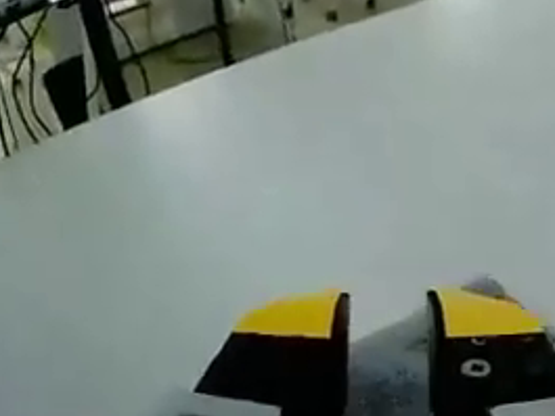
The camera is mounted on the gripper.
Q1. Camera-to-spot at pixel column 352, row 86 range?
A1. 36.8 cm, roughly.

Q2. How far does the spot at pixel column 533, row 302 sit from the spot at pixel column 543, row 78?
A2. Roughly 24.2 cm in a straight line.

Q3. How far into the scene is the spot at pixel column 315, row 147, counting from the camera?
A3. Close to 31.1 cm.

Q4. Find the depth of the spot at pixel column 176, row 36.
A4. It's about 272.3 cm away.

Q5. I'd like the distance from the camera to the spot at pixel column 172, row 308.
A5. It's 22.8 cm away.

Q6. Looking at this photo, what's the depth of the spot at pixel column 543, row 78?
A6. Looks like 32.7 cm.

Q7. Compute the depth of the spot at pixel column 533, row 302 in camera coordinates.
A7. It's 18.6 cm away.

